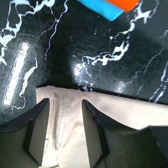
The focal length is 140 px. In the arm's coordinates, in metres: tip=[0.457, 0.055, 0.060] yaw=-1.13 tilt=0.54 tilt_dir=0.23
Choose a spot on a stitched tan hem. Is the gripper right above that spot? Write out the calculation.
Stitched tan hem: pixel (60, 115)
Where the gripper would land: (64, 96)
Offset right in the picture ≈ -0.004 m
Offset up in the picture ≈ -0.026 m
Picture right, in the arm's axes = (cos(yaw), sin(yaw)) = (cos(-1.13), sin(-1.13)) = (0.427, -0.904)
Picture up, in the arm's axes = (-sin(yaw), cos(yaw)) = (0.904, 0.427)
Move = offset right × picture right + offset up × picture up = -0.004 × (0.427, -0.904) + (-0.026) × (0.904, 0.427) = (-0.025, -0.007) m
Target = tip + move = (0.457, 0.055) + (-0.025, -0.007) = (0.432, 0.048) m
Distance to move = √((-0.025)² + (-0.007)²) = 0.026 m
Lined up (within 0.02 m)? 0.026 ≥ 0.02, so no
